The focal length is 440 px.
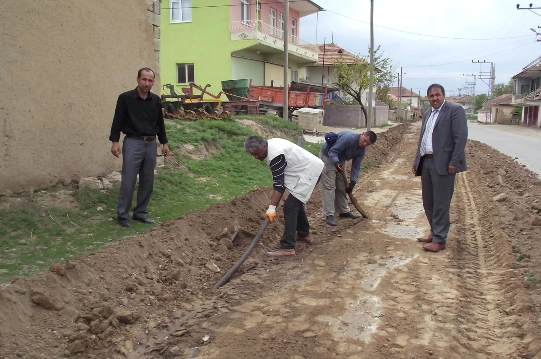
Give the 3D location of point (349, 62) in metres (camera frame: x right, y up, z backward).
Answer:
(6.46, 9.61, -36.00)

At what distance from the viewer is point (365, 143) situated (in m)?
6.11

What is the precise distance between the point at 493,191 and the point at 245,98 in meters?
11.5

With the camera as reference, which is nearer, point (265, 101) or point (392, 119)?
point (265, 101)

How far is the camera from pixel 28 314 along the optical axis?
3318 millimetres

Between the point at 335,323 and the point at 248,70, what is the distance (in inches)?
831

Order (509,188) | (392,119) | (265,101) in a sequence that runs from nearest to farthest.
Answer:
(509,188)
(265,101)
(392,119)

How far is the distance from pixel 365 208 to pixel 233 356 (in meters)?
5.06

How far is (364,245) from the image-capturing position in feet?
18.6

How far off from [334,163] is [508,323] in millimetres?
3236

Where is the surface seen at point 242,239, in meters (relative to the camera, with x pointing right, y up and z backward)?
(-0.37, -0.79, -5.79)

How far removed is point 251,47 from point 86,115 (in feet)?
54.9

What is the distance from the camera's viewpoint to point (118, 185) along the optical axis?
255 inches

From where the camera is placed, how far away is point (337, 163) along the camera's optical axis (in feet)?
20.7

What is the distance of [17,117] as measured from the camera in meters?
5.32

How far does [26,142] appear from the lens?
213 inches

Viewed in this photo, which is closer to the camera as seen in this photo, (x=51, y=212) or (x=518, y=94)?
(x=51, y=212)

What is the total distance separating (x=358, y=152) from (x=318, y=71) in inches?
1195

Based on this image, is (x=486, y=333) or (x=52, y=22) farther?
(x=52, y=22)

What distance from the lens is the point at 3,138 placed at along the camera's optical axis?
5.16m

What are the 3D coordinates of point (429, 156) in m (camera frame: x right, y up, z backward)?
(1.98, 0.28, -5.43)

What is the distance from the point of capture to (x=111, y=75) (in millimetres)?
6742

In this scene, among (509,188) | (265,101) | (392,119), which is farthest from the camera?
(392,119)
